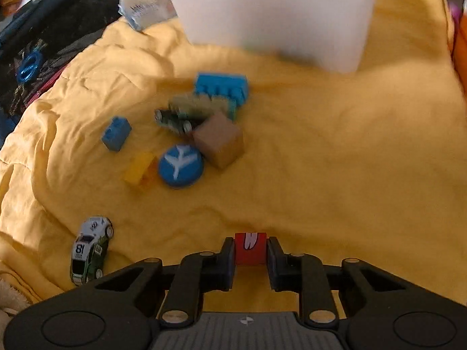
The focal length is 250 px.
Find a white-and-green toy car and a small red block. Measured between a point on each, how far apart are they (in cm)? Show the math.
White-and-green toy car: at (90, 250), depth: about 16.0 cm
Small red block: at (250, 248), depth: about 13.3 cm
Gap in the image plane: about 12.5 cm
Depth gap = 16.0 - 13.3 = 2.7 cm
Straight-line distance = sqrt(gap in the image plane^2 + depth gap^2) = sqrt(12.5^2 + 2.7^2) = 12.8 cm
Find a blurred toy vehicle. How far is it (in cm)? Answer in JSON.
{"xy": [176, 117], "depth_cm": 21.5}
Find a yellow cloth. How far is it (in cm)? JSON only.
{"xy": [354, 161], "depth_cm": 19.2}
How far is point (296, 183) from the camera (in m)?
0.191
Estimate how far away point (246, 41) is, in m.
0.273
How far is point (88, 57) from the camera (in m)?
0.334
